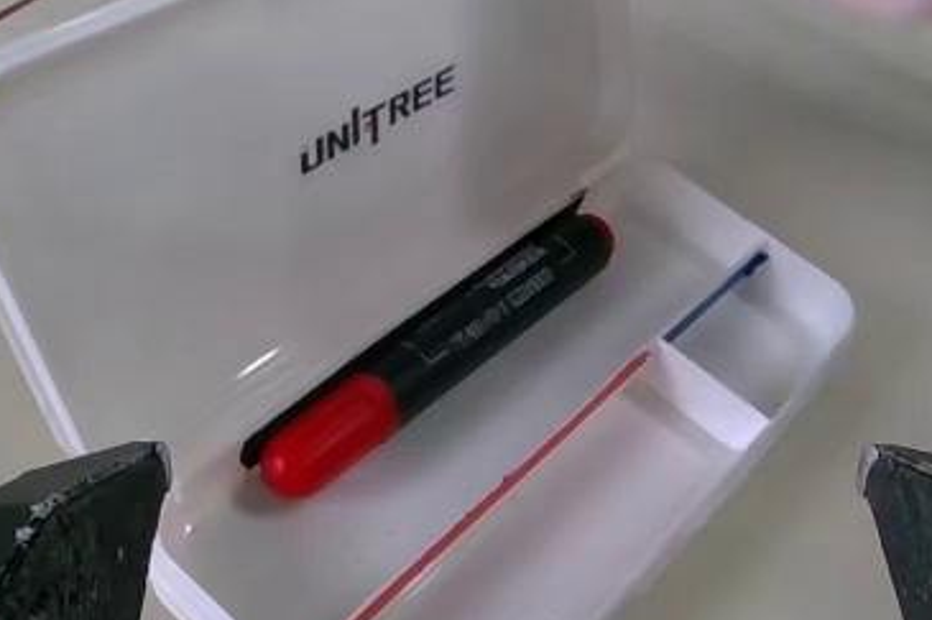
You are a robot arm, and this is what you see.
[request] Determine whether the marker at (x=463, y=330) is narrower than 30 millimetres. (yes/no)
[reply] Yes
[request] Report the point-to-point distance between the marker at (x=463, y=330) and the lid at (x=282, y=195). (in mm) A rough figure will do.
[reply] Approximately 56 millimetres
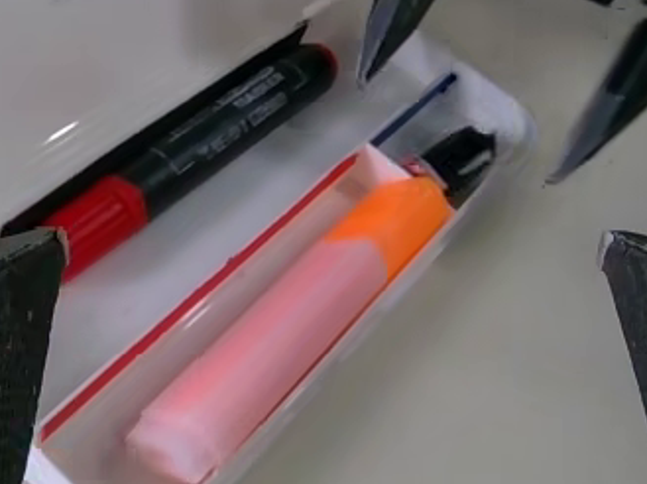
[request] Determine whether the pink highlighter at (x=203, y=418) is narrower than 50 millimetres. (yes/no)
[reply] Yes
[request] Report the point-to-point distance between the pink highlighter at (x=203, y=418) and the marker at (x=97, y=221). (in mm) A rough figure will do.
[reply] Approximately 60 millimetres
